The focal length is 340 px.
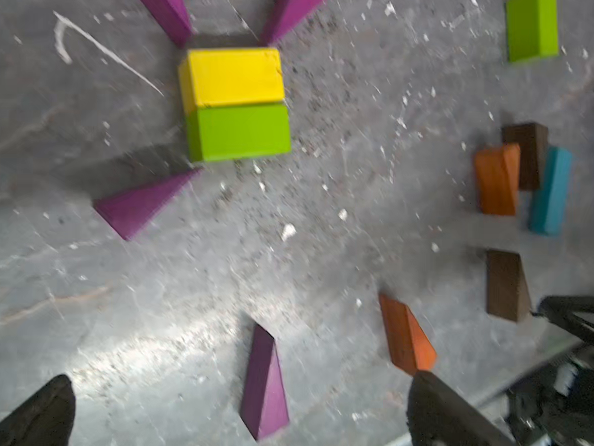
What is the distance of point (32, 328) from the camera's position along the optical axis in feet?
0.558

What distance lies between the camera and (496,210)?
36.5 cm

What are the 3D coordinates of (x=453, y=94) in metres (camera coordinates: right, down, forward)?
(0.142, -0.113, 0.340)

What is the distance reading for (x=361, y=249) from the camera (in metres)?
0.294

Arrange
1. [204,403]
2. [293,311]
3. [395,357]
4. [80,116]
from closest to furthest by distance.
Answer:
[80,116] → [204,403] → [293,311] → [395,357]

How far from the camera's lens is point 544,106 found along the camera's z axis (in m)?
0.421

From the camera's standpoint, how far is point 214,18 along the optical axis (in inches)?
8.34

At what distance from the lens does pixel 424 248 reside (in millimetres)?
334

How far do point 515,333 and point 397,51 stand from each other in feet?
1.031

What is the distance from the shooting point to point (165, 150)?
202 millimetres

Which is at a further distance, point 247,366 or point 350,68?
point 350,68

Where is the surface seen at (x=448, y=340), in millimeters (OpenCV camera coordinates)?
(140, 105, 361)

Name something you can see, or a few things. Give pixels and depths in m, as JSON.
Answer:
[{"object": "green brick", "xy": [238, 133], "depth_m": 0.197}, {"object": "orange wedge", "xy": [406, 334], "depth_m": 0.294}, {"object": "smooth yellow brick", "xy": [231, 76], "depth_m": 0.192}]

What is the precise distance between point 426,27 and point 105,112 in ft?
0.922

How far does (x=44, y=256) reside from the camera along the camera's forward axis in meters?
0.170

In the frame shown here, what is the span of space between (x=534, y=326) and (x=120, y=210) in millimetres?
462

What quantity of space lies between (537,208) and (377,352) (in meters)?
0.247
